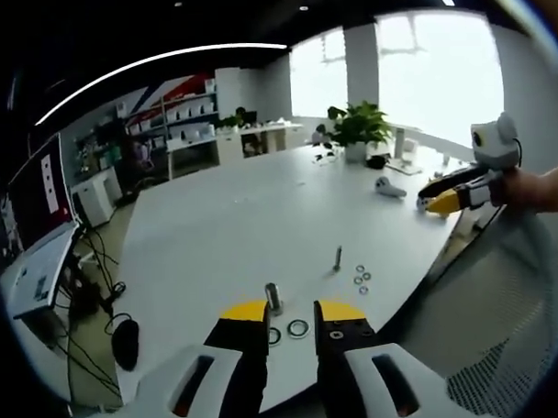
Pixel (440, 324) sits 21 centimeters from the camera.
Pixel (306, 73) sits 353 centimeters from the camera.
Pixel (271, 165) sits 107 centimeters from the camera.
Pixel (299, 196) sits 69 centimeters from the camera.
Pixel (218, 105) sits 525 centimeters from the camera.
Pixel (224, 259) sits 44 centimeters from the camera.
